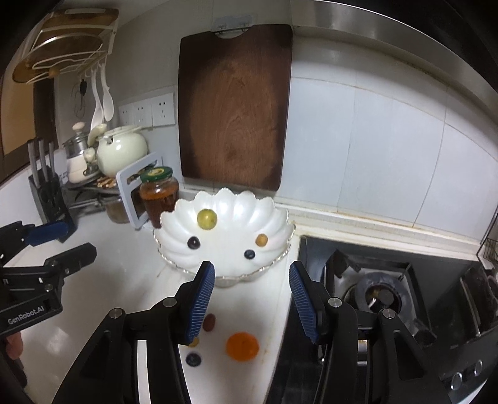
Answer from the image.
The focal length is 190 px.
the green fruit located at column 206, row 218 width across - 5 cm
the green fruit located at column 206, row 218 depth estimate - 43 cm
